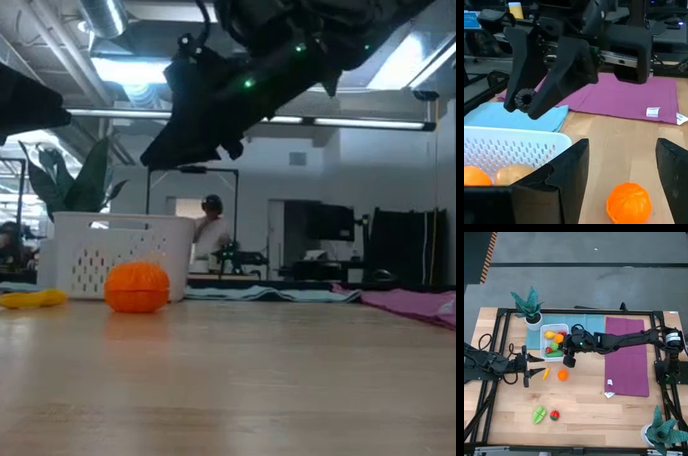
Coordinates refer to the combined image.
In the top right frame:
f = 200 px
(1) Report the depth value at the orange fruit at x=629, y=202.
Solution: roughly 8.7 in
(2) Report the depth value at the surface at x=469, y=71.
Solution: roughly 134.6 in
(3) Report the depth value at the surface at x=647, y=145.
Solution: roughly 13.9 in
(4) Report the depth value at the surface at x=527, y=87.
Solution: roughly 8.1 in
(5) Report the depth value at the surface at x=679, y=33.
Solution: roughly 37.5 in
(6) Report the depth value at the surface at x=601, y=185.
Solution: roughly 11.3 in
